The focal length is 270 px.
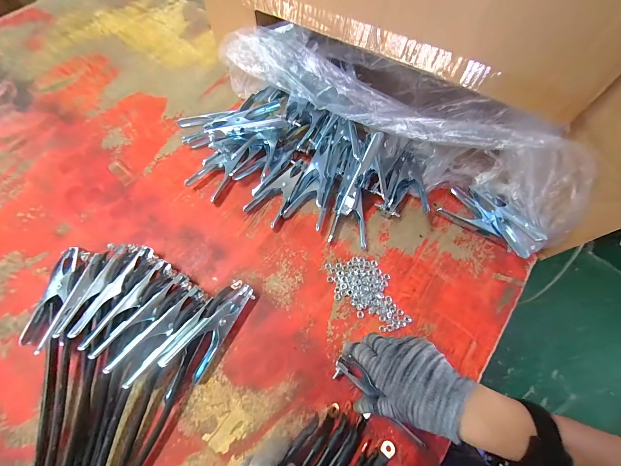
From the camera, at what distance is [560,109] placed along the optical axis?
0.316 metres

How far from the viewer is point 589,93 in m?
0.291

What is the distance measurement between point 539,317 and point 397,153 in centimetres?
155.5

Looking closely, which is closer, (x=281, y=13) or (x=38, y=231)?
(x=281, y=13)

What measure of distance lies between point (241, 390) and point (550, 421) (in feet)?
1.106

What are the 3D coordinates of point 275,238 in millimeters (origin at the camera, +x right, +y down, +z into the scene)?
(-57, 9, 445)

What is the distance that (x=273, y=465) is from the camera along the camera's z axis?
11.17 inches

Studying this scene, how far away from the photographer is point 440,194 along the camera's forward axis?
19.42 inches

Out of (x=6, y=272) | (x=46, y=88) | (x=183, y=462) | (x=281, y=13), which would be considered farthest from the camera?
(x=46, y=88)

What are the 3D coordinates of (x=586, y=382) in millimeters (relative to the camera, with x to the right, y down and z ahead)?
(1328, 720, 1309)

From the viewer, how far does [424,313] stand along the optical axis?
408mm

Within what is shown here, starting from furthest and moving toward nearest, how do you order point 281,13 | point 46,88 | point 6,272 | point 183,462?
point 46,88
point 6,272
point 281,13
point 183,462

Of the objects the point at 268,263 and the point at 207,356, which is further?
the point at 268,263

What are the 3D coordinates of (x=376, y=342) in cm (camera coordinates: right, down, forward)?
(8.0, 13.3, 33.1)

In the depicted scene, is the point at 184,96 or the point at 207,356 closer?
the point at 207,356

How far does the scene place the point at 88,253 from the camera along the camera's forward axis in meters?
0.406

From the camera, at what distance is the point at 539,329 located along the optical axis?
1.442m

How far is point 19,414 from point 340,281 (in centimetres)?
44.9

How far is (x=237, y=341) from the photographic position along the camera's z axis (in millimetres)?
383

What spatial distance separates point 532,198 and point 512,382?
1.129m

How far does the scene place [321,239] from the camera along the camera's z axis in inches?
17.52

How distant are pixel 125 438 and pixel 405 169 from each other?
55.2 cm

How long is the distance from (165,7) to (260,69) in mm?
452
